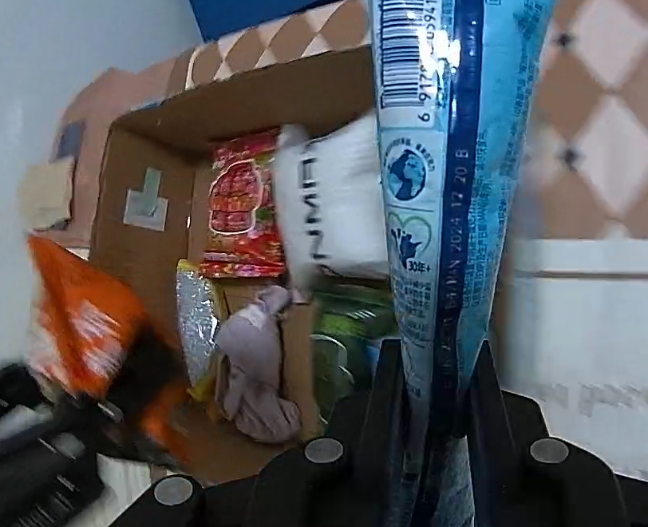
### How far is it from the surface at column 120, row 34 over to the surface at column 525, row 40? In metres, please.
0.857 metres

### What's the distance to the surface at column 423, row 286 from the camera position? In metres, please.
0.082 metres

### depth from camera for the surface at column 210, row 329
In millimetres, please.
374 millimetres

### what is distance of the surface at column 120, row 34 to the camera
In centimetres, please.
73.7 centimetres

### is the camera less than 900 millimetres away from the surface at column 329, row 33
Yes

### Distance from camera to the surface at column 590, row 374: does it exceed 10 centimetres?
Yes

